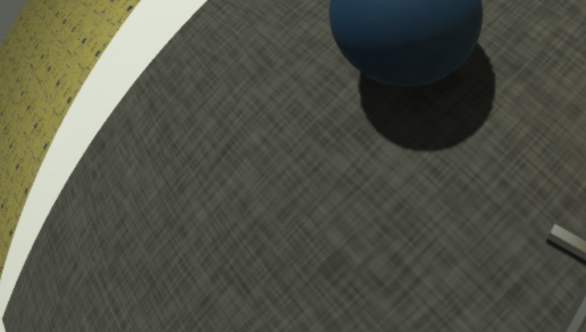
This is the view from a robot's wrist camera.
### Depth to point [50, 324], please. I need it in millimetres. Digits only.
224

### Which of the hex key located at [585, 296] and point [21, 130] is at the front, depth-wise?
hex key located at [585, 296]

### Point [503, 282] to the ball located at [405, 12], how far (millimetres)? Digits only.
96

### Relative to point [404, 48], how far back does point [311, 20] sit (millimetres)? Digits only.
74

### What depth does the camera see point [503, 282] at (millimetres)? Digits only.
114

